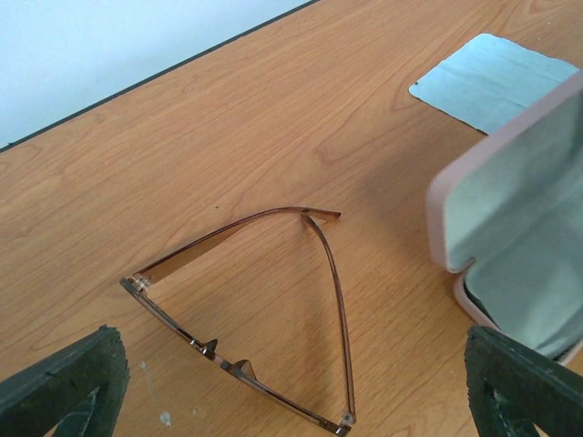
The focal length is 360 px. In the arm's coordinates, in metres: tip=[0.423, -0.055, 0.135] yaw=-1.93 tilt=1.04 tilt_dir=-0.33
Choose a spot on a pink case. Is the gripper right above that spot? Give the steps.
Pink case: pixel (472, 159)
Going straight down, the gripper lands at: (305, 408)
Error right in the image ≈ 0.093 m
Error up in the image ≈ 0.106 m
Image right, in the arm's axes = (cos(yaw), sin(yaw)) = (cos(-1.93), sin(-1.93)) = (-0.352, -0.936)
Image up, in the arm's axes = (-sin(yaw), cos(yaw)) = (0.936, -0.352)
Move = error right × image right + error up × image up = 0.093 × (-0.352, -0.936) + 0.106 × (0.936, -0.352) = (0.066, -0.124) m
Goal = tip + move = (0.423, -0.055) + (0.066, -0.124) = (0.489, -0.179) m
Distance to move = √(0.066² + (-0.124)²) = 0.140 m
Lined up (within 0.02 m)? 0.140 ≥ 0.02, so no
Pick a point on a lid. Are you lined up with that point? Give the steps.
Lid: pixel (478, 205)
Going straight down, the gripper lands at: (305, 408)
Error right in the image ≈ 0.105 m
Error up in the image ≈ 0.100 m
Image right, in the arm's axes = (cos(yaw), sin(yaw)) = (cos(-1.93), sin(-1.93)) = (-0.352, -0.936)
Image up, in the arm's axes = (-sin(yaw), cos(yaw)) = (0.936, -0.352)
Move = error right × image right + error up × image up = 0.105 × (-0.352, -0.936) + 0.100 × (0.936, -0.352) = (0.057, -0.133) m
Goal = tip + move = (0.423, -0.055) + (0.057, -0.133) = (0.480, -0.188) m
Distance to move = √(0.057² + (-0.133)²) = 0.145 m
Lined up (within 0.02 m)? 0.145 ≥ 0.02, so no
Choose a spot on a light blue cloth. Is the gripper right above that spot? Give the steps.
Light blue cloth: pixel (493, 77)
Going straight down, the gripper lands at: (305, 408)
Error right in the image ≈ 0.192 m
Error up in the image ≈ 0.286 m
Image right, in the arm's axes = (cos(yaw), sin(yaw)) = (cos(-1.93), sin(-1.93)) = (-0.352, -0.936)
Image up, in the arm's axes = (-sin(yaw), cos(yaw)) = (0.936, -0.352)
Move = error right × image right + error up × image up = 0.192 × (-0.352, -0.936) + 0.286 × (0.936, -0.352) = (0.200, -0.280) m
Goal = tip + move = (0.423, -0.055) + (0.200, -0.280) = (0.623, -0.335) m
Distance to move = √(0.200² + (-0.280)²) = 0.344 m
Lined up (within 0.02 m)? 0.344 ≥ 0.02, so no
